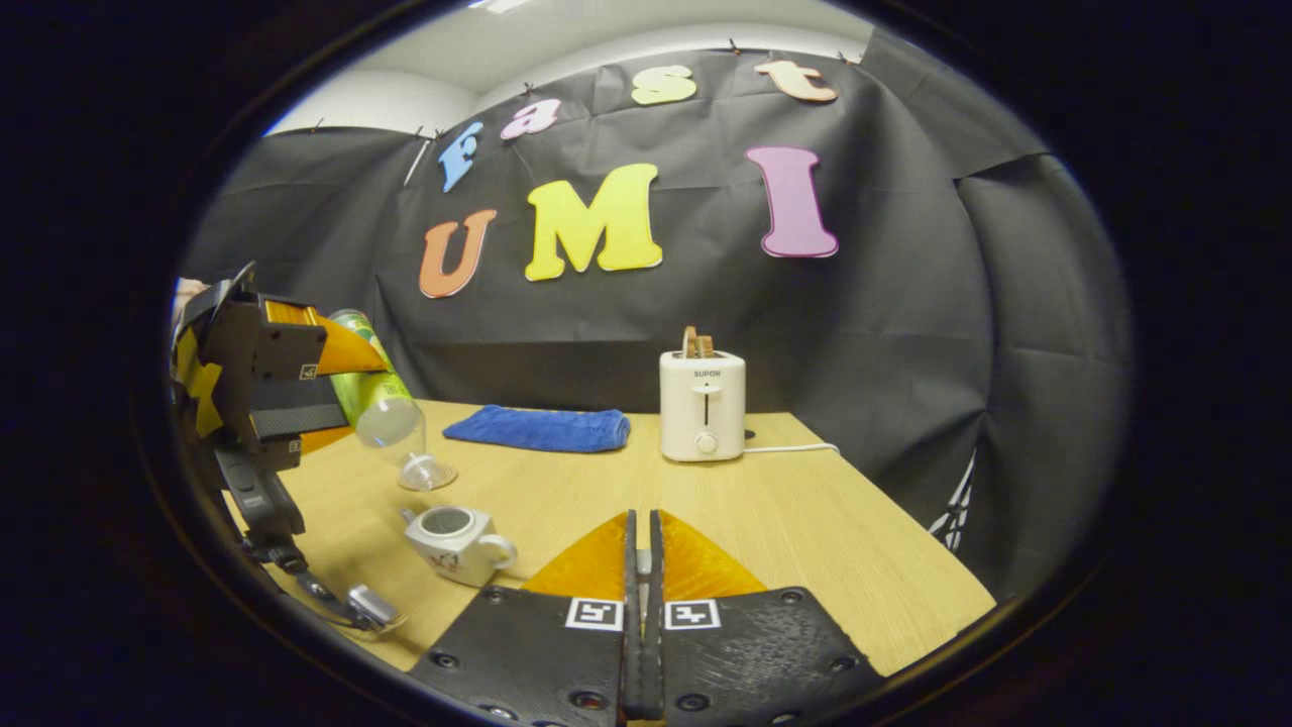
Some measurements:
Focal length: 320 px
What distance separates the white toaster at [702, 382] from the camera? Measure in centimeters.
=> 43.2
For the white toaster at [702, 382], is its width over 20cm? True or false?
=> False.
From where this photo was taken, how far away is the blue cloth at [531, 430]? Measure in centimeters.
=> 55.2
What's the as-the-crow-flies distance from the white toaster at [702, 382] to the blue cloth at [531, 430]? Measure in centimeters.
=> 32.9
